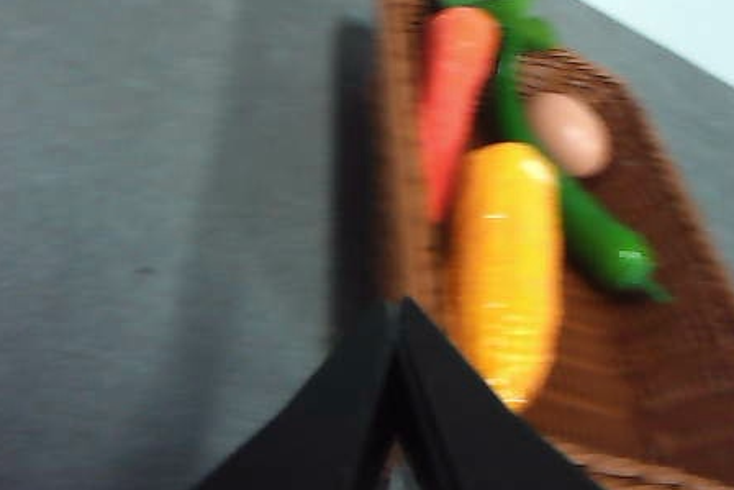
fingertip-to-basket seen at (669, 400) lateral offset: right 4.9 in
gap fingertips the red-orange carrot: 11.4 in
the basket distance from viewpoint: 13.5 in
up-down alignment to the basket, tool frame: down 6.3 in
